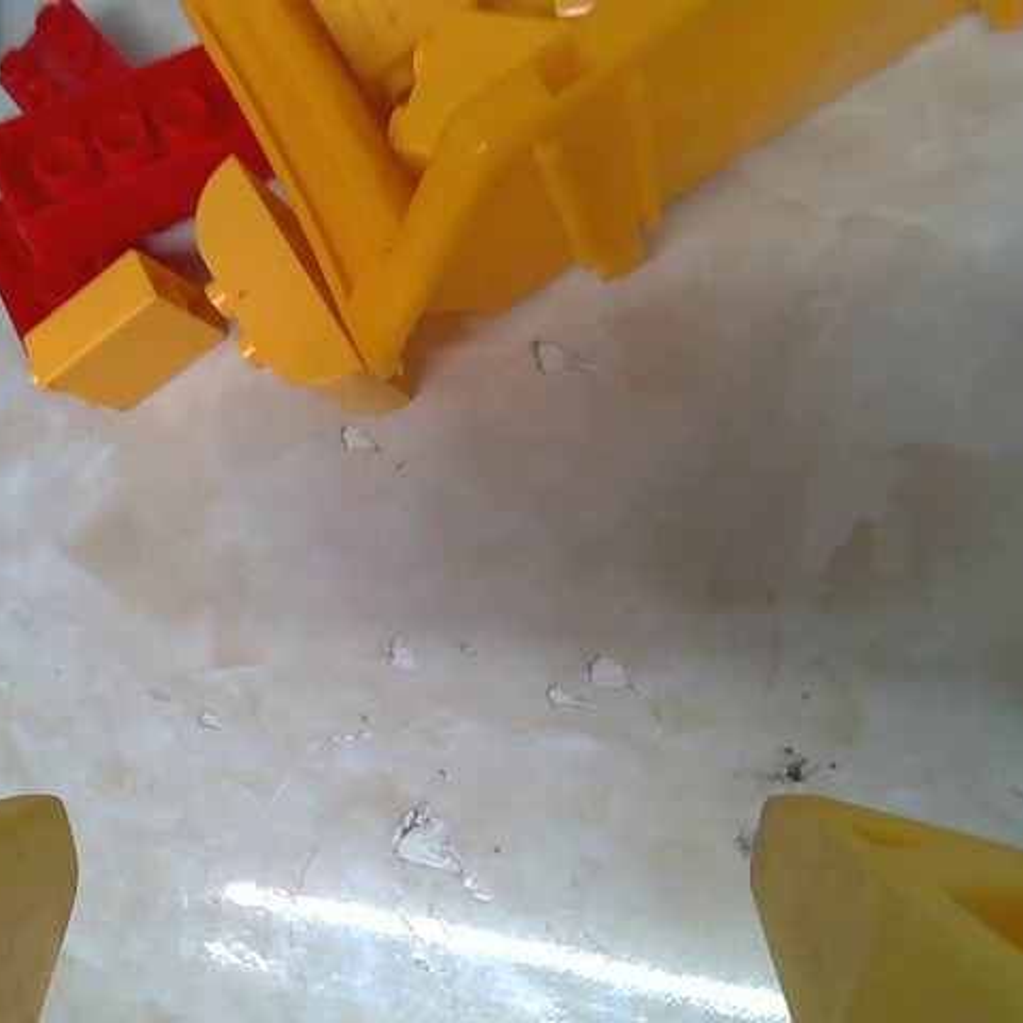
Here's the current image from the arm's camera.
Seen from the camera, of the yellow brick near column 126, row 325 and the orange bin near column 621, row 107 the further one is the yellow brick.
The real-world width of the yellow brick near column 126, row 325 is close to 44 millimeters.
